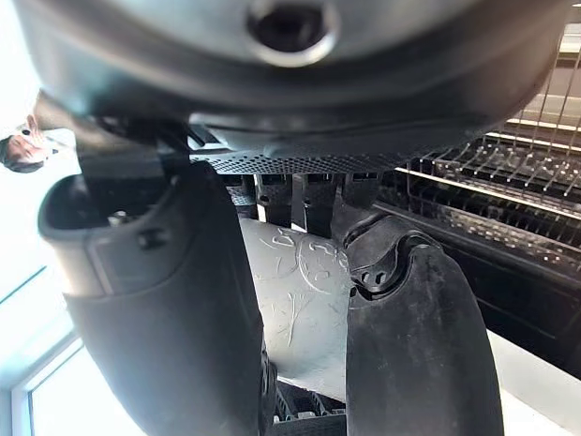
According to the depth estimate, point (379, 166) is 69 millimetres from the camera.
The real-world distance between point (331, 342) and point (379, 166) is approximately 58 millimetres.
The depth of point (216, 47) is 44 millimetres.
